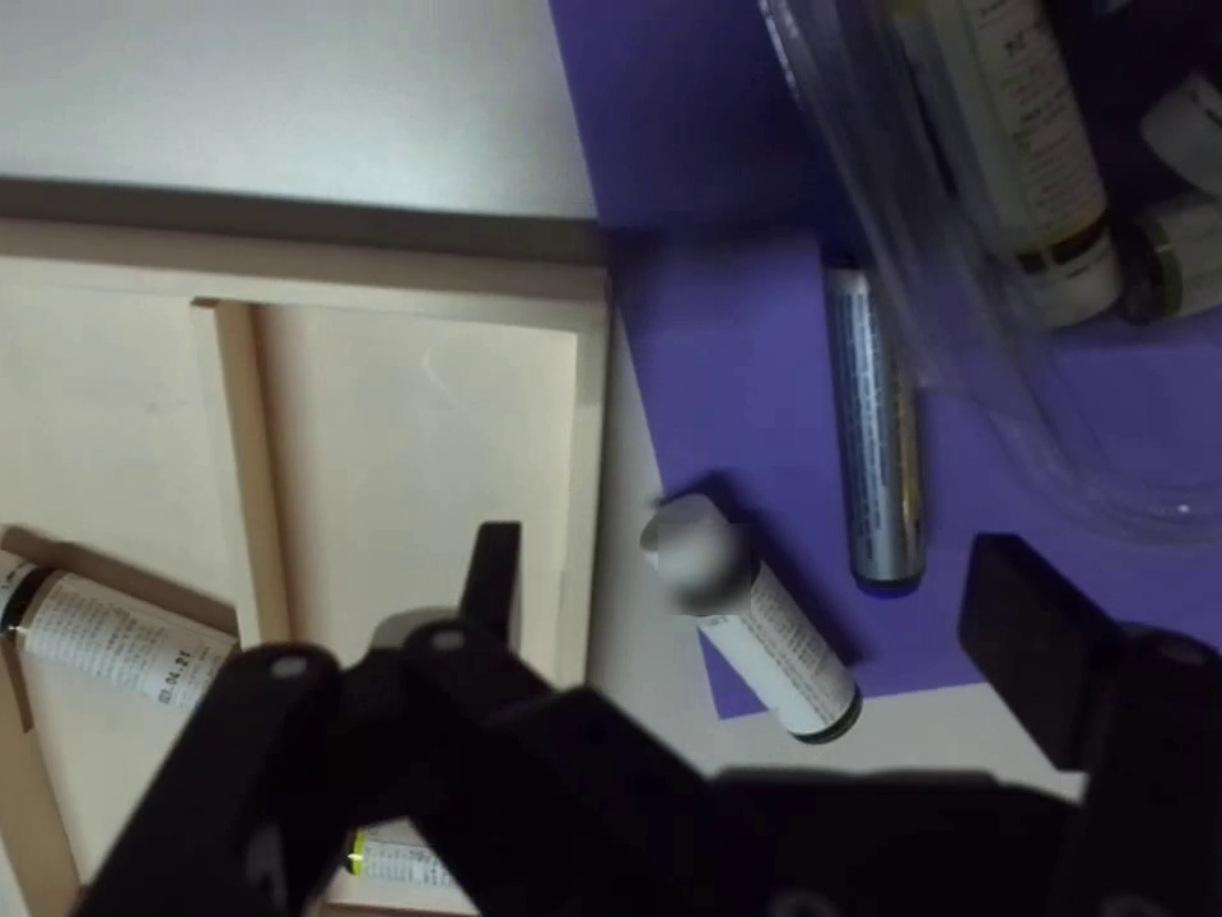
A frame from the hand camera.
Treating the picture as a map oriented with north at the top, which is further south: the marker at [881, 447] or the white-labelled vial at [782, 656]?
the white-labelled vial
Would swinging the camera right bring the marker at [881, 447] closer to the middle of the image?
yes
